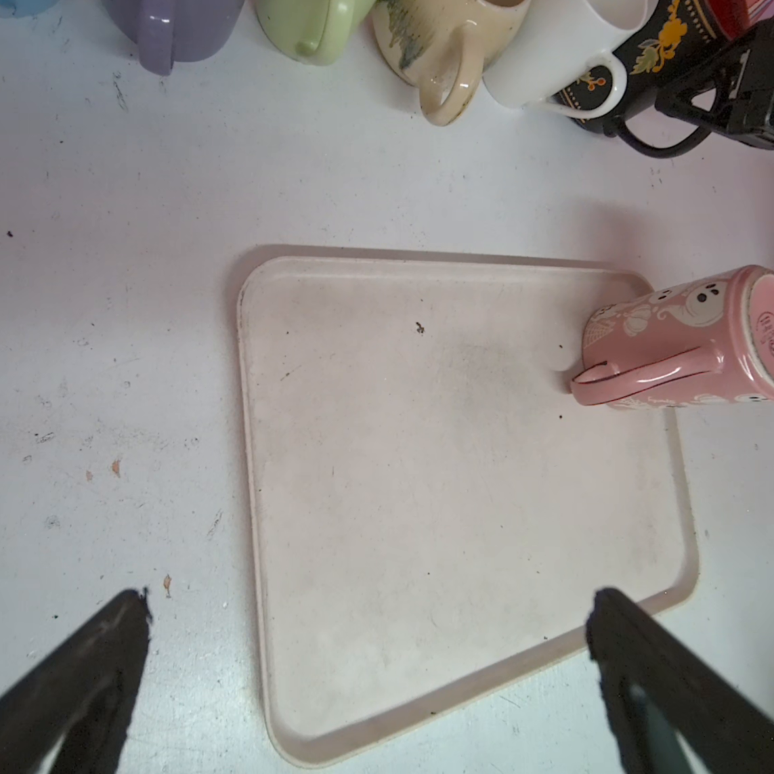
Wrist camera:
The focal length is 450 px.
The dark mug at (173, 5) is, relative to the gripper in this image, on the left.
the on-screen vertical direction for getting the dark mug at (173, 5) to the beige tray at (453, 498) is down
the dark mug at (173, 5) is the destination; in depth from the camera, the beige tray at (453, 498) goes closer
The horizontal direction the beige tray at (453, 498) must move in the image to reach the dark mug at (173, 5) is left.
